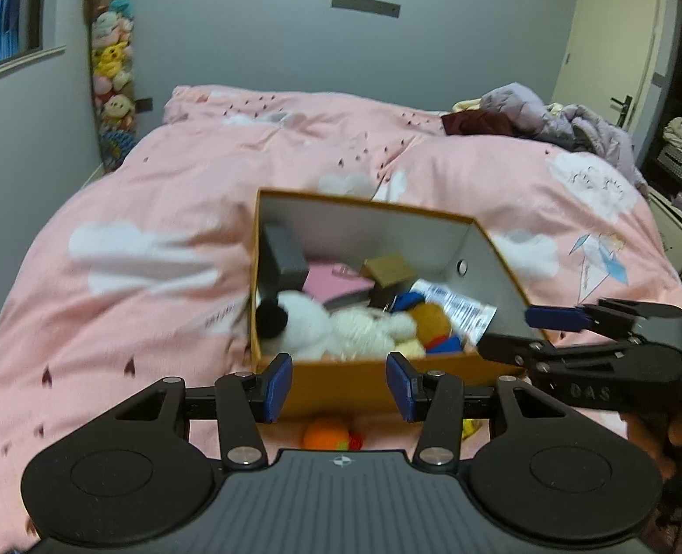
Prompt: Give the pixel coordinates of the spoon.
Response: I can't find the spoon in this picture.

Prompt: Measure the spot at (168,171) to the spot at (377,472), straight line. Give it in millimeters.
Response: about 430 mm

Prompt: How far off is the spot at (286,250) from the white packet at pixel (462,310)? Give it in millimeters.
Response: about 227 mm

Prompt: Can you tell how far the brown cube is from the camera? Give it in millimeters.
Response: about 391 mm

